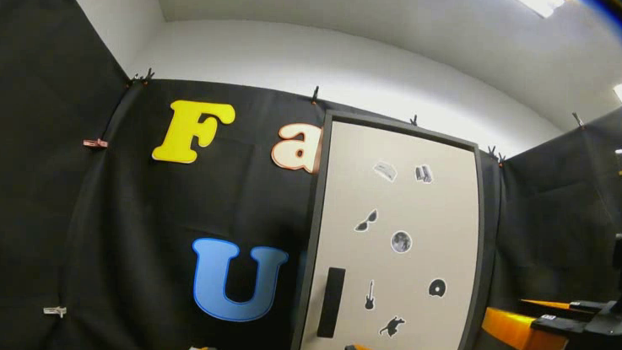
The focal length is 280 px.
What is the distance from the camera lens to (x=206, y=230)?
842 millimetres

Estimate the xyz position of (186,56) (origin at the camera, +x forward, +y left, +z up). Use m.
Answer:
(1.497, 0.762, 0.937)

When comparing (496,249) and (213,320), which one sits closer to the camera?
(213,320)

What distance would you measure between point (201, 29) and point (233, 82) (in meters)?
0.96

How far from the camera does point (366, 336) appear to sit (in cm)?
41.4

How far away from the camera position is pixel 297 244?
90.6 cm

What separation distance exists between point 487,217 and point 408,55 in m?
1.47

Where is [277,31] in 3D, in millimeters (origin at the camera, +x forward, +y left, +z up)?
(1711, 199, 1205)

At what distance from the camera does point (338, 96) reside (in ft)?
4.24

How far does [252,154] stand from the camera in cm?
99.5

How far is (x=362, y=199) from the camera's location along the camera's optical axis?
51.8 cm

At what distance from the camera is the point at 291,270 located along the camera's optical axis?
864mm

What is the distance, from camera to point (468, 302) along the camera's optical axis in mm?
449

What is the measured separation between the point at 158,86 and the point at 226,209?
0.73 metres

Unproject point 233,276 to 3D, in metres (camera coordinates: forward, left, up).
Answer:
(0.807, 0.256, -0.377)

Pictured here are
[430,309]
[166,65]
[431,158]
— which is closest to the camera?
[430,309]

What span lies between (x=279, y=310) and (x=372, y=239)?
0.54m

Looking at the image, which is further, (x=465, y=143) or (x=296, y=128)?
(x=296, y=128)

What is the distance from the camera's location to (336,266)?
462 mm

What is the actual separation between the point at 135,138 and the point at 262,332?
0.95m

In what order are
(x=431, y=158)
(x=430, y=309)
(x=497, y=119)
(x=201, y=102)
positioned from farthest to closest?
(x=497, y=119)
(x=201, y=102)
(x=431, y=158)
(x=430, y=309)

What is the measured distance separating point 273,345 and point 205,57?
1.81 meters

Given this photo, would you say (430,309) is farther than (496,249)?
No
